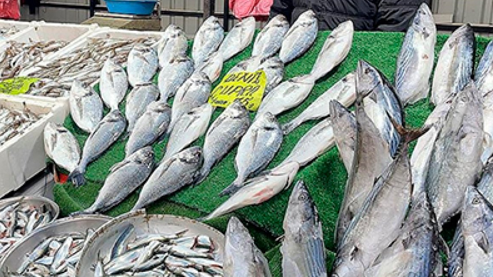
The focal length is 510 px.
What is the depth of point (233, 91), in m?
1.929
